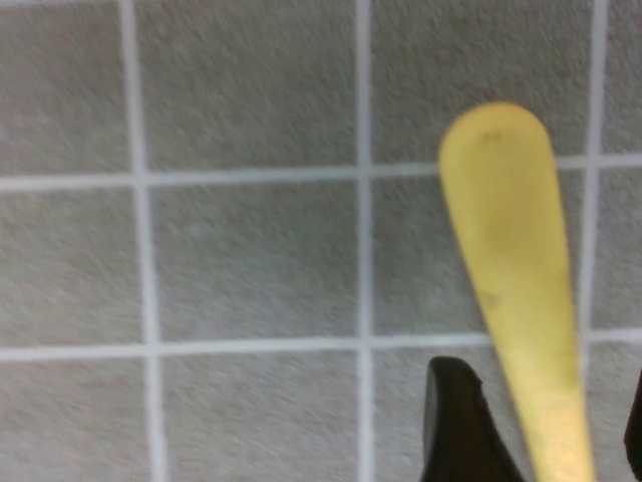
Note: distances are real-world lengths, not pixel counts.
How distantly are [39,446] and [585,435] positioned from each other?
13.5 cm

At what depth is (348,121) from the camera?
14.3cm

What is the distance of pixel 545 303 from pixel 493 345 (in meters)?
0.02

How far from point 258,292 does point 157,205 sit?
0.03 m

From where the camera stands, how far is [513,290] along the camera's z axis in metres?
0.13

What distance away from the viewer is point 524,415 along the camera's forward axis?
0.14 metres

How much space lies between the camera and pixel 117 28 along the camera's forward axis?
142mm

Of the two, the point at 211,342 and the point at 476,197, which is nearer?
the point at 476,197

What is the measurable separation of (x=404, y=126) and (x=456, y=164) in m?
0.02

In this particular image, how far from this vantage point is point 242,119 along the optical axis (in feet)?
0.47

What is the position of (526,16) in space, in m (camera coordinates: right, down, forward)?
(0.048, -0.053, 0.139)

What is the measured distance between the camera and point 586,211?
0.475 feet

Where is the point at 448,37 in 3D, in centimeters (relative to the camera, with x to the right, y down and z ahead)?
(3.0, -4.9, 14.0)

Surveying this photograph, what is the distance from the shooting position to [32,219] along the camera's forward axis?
14.8 cm

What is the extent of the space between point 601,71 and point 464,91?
0.03m

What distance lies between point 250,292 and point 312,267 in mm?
17

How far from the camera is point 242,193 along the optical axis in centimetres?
14.6

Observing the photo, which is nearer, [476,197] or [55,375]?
[476,197]

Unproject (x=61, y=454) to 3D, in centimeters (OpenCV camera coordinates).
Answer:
(-6.5, 5.2, 15.6)

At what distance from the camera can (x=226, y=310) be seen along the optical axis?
150 millimetres
